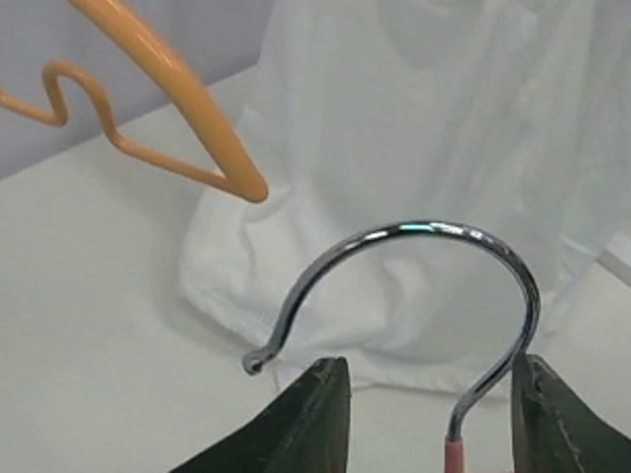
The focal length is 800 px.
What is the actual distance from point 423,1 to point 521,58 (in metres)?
0.073

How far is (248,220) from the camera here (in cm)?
62.8

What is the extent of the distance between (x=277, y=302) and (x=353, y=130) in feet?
0.464

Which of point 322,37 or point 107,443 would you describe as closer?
point 322,37

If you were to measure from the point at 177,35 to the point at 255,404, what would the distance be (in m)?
0.396

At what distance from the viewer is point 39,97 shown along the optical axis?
2.497ft

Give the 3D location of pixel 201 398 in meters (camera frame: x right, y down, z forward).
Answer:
(-0.085, 0.123, 0.617)

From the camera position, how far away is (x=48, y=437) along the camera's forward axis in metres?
0.594

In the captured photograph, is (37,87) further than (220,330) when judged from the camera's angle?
Yes

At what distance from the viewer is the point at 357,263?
0.623 m

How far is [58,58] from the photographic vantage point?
2.460ft

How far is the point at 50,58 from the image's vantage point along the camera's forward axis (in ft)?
2.446

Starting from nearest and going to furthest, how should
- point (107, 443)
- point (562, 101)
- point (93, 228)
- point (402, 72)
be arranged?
point (562, 101) → point (402, 72) → point (107, 443) → point (93, 228)

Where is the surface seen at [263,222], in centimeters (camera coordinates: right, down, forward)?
(-3.8, -1.0, 62.7)

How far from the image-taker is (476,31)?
486 mm

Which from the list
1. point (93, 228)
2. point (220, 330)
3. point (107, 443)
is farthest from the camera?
point (93, 228)

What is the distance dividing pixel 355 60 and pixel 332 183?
0.100 metres

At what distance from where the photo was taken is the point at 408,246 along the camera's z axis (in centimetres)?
60.7

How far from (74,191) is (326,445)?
68.5cm

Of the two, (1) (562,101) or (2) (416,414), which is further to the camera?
(2) (416,414)

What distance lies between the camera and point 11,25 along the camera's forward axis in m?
0.705

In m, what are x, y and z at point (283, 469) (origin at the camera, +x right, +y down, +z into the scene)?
(-0.003, 0.027, 0.091)

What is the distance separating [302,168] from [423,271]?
0.392ft
